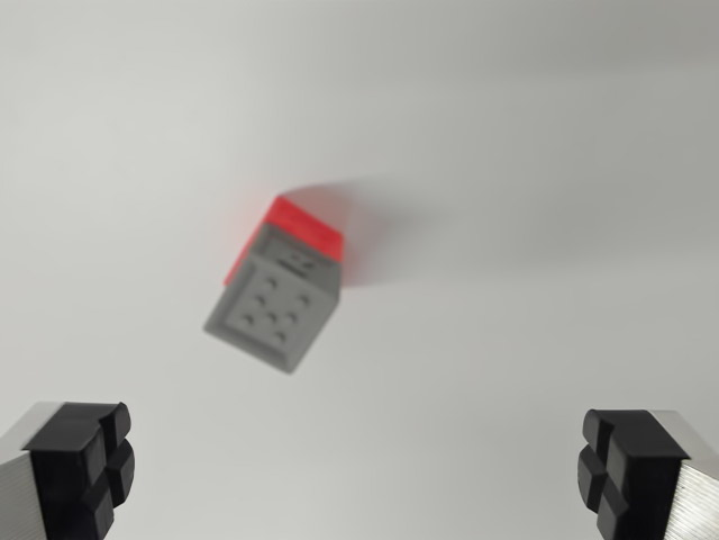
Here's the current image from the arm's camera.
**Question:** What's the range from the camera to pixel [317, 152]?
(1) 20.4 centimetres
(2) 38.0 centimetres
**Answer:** 2

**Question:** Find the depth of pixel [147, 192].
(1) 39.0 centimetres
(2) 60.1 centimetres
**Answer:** 1

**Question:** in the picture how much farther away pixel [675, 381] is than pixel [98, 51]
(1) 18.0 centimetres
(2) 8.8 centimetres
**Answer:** 2

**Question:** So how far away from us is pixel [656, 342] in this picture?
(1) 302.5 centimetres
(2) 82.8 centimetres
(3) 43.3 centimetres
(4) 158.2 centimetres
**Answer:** 3

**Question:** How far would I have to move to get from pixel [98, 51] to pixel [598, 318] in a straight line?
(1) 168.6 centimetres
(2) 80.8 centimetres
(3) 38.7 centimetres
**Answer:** 3

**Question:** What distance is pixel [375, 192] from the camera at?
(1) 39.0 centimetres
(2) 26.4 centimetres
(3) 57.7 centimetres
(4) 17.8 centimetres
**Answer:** 1

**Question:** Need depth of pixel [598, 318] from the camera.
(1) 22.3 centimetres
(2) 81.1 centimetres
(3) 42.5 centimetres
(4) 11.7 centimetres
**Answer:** 3

